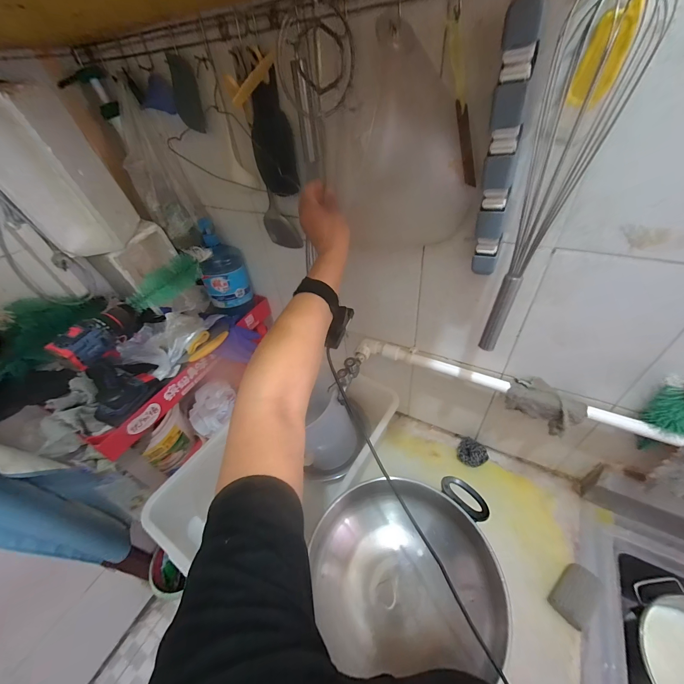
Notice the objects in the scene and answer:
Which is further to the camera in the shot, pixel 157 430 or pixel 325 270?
pixel 157 430

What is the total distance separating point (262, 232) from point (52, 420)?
59.4cm

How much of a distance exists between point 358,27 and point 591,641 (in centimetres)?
109.8

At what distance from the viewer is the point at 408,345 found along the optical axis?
733mm

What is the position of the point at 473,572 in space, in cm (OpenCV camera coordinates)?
(24.3, 42.5, 55.7)

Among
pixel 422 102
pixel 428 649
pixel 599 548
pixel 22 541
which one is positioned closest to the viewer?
pixel 422 102

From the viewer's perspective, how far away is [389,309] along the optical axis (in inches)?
27.44

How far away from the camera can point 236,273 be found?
814mm

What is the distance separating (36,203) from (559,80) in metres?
0.89

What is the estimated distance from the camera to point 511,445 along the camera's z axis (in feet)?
2.66

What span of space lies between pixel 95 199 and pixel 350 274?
0.54 meters

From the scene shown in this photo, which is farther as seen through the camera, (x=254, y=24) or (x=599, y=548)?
(x=599, y=548)

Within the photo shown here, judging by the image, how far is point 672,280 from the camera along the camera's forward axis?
40.8 centimetres

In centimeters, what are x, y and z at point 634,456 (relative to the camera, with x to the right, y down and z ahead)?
(61.7, 24.2, 63.7)

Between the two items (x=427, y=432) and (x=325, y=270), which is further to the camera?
(x=427, y=432)

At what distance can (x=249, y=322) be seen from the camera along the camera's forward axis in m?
0.86

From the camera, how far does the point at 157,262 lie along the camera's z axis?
2.942 feet

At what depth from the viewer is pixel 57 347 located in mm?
495

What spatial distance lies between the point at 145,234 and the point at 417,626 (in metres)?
1.01

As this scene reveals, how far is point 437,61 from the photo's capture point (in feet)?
1.29

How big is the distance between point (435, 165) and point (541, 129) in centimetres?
13.3

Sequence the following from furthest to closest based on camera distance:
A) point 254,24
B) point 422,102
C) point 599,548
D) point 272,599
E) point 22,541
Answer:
1. point 22,541
2. point 599,548
3. point 254,24
4. point 422,102
5. point 272,599

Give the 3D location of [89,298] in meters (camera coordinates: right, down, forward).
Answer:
(-0.621, -0.108, 0.744)
